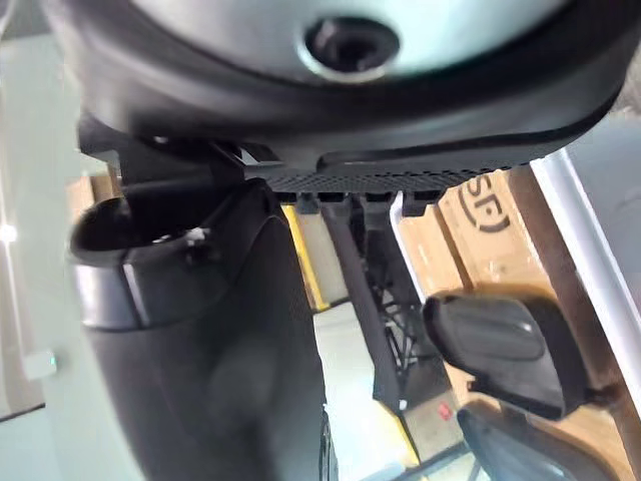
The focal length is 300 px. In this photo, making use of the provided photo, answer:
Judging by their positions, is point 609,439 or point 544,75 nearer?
point 544,75

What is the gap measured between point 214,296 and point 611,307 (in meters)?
0.359

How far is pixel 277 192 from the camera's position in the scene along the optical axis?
102 mm

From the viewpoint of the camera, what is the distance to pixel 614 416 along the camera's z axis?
1.011ft

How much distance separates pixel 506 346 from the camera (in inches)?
15.99

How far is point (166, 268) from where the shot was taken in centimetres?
4.8

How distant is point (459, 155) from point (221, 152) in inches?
1.98

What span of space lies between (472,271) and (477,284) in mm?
20

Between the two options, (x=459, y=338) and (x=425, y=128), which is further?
(x=459, y=338)

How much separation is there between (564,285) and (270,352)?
0.361 metres

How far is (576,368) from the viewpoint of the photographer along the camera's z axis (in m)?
0.329

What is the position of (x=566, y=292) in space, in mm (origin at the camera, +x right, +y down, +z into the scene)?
(250, 49, 315)

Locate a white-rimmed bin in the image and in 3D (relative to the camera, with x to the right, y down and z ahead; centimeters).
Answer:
(591, 261), at (24.0, 1.4, 27.2)

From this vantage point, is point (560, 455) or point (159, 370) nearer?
point (159, 370)

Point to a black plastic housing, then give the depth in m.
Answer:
(501,347), 0.418 m

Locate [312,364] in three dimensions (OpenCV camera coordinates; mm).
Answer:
(-4, 34, 87)

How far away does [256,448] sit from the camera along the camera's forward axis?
64mm

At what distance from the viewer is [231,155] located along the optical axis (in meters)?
0.066

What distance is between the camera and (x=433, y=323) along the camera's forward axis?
1.874 ft
